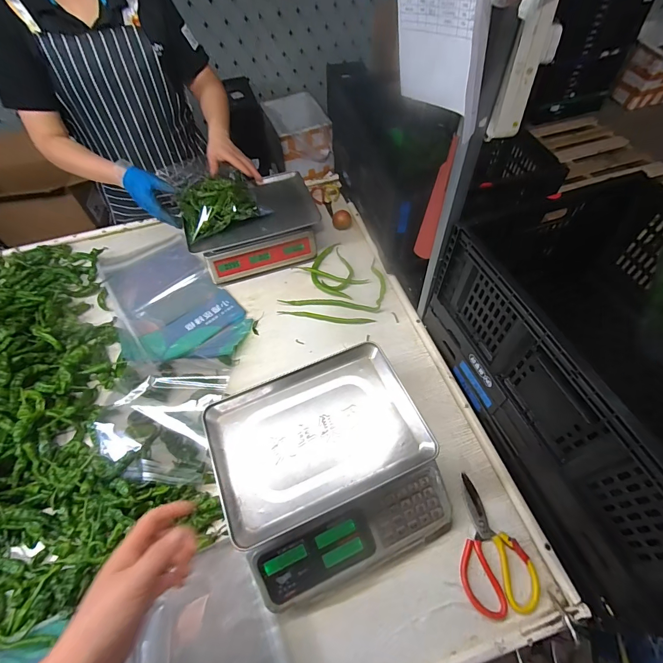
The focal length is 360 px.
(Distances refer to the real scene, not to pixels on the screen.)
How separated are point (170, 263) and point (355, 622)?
0.94 meters

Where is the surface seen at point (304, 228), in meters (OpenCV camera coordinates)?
(-0.071, -0.271, 0.940)

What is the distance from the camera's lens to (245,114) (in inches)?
83.48

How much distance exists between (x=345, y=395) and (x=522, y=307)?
0.32m

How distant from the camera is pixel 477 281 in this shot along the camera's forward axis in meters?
0.62

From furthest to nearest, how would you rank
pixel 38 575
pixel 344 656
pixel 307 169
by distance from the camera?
pixel 307 169
pixel 38 575
pixel 344 656

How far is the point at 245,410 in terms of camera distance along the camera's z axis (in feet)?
2.06

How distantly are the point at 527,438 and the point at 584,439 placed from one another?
0.11m

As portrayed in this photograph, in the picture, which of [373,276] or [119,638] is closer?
[119,638]

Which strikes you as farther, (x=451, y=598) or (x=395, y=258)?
(x=395, y=258)

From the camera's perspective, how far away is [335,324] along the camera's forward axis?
2.899 ft

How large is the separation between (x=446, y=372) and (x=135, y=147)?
98.6 centimetres

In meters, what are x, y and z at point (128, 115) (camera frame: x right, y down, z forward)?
(-0.513, -0.546, 0.901)

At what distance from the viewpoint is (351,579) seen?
0.57 meters

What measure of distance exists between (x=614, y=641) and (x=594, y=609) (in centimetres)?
30.6

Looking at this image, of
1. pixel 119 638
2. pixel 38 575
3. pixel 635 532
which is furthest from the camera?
pixel 38 575

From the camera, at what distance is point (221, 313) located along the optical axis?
0.92m

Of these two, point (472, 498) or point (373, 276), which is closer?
point (472, 498)

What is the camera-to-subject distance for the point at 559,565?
0.58m

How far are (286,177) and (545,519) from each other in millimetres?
999

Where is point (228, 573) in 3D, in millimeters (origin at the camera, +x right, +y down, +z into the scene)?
(-176, 411, 608)

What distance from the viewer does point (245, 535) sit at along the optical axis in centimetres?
50.8

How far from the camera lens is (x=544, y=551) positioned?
591 millimetres
